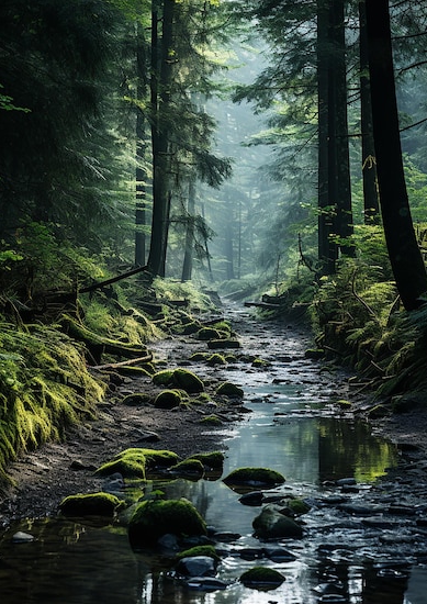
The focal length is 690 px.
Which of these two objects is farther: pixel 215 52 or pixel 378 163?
pixel 215 52

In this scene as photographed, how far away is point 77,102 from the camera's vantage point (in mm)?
12345

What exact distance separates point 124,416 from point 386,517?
5200 mm

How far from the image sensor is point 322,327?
61.4ft

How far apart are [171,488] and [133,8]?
1130cm

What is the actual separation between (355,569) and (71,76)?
10.2 metres

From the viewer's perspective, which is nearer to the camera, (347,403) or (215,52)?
(347,403)

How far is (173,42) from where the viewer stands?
2459cm

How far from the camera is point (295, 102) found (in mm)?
26216

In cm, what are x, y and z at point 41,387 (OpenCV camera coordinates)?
(-208, 103, 837)

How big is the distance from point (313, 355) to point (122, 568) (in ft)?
41.8

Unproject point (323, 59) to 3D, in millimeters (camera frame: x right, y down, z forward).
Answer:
(3299, -7274, 20579)

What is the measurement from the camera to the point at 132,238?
3406 centimetres

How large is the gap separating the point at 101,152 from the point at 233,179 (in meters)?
56.3

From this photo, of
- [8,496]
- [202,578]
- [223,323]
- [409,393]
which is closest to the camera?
[202,578]

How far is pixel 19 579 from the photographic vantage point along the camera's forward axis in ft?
14.4

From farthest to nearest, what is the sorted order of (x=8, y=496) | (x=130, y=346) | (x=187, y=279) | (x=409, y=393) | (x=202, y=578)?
(x=187, y=279)
(x=130, y=346)
(x=409, y=393)
(x=8, y=496)
(x=202, y=578)

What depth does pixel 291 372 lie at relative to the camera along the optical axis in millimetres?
14944

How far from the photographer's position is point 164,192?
79.9 ft

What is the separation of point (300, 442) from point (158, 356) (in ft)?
27.9

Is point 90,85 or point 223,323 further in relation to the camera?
point 223,323

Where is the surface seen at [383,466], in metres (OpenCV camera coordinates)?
(1.82, 1.76, 7.42)

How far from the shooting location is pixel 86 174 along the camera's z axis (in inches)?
525
